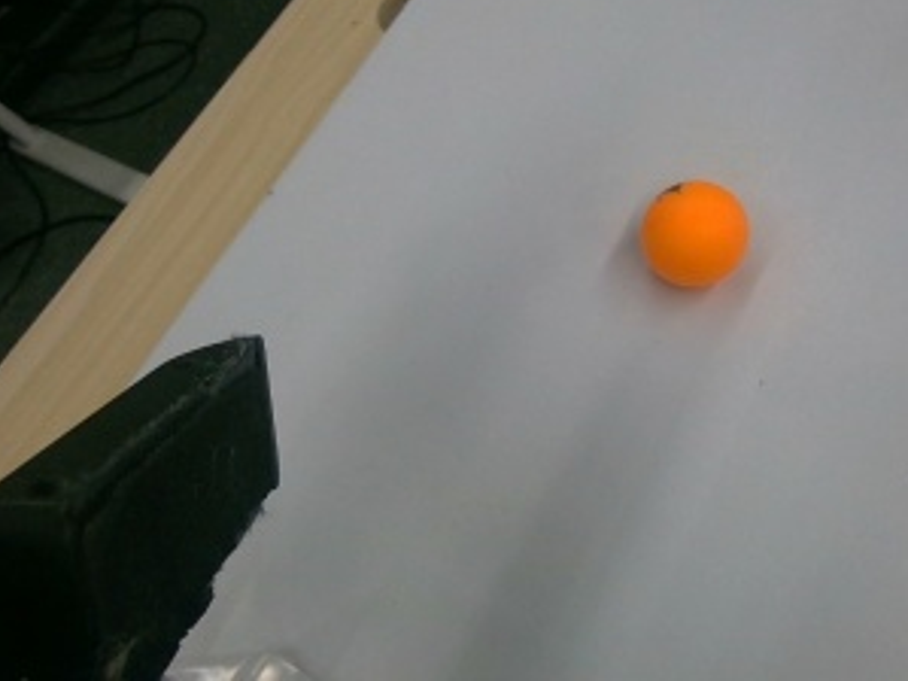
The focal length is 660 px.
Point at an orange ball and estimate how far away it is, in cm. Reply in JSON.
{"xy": [696, 229], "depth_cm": 23.7}
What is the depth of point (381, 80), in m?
0.344
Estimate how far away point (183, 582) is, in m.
0.067
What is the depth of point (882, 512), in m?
0.224
